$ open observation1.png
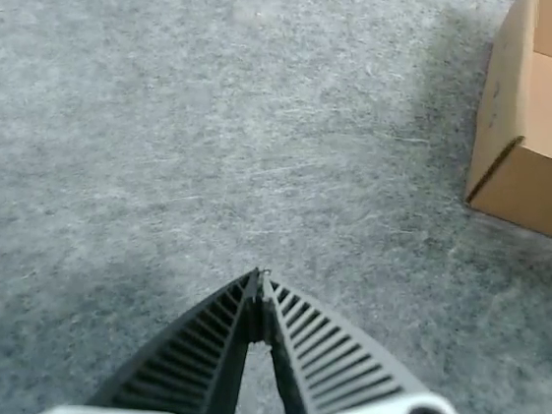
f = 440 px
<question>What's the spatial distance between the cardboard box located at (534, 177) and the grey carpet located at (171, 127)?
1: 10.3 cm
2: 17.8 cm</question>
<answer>2</answer>
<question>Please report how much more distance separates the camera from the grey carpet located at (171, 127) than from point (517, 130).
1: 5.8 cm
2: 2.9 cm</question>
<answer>1</answer>
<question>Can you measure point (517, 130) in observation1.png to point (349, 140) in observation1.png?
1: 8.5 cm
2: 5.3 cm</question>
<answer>1</answer>
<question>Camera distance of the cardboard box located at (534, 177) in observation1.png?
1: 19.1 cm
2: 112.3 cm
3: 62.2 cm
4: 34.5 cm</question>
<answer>1</answer>
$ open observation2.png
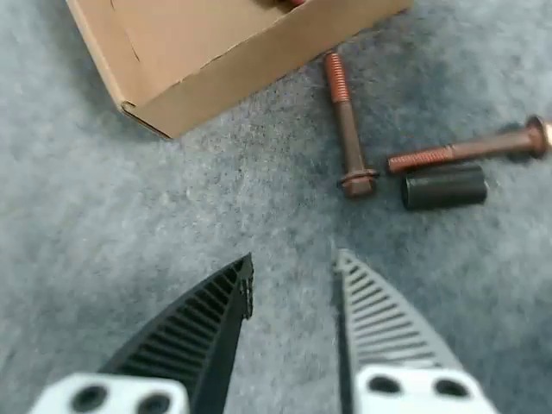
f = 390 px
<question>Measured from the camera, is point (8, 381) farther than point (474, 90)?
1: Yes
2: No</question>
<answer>1</answer>
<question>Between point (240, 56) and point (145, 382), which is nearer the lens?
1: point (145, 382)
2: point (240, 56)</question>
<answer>1</answer>
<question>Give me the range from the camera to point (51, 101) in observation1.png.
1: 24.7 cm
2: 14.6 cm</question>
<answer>1</answer>
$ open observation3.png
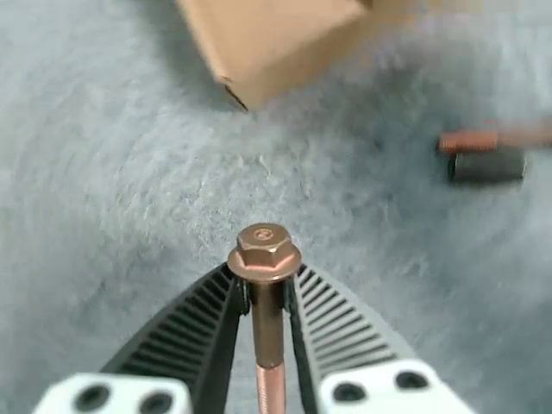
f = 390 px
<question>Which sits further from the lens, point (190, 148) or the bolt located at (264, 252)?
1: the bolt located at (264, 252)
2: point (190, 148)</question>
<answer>2</answer>
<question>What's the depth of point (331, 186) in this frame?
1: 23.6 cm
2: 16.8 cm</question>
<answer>1</answer>
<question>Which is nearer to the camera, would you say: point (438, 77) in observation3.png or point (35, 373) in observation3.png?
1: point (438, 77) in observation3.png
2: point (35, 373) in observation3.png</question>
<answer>1</answer>
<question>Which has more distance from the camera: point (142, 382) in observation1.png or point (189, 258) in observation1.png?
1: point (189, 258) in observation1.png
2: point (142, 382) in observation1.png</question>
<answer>1</answer>
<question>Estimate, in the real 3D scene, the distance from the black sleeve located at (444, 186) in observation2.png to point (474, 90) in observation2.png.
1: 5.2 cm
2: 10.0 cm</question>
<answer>1</answer>
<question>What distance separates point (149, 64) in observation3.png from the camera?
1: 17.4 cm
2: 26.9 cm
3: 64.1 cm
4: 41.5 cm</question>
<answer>2</answer>
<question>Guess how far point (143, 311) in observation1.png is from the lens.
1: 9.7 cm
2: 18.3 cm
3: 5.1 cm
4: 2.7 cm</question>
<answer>2</answer>
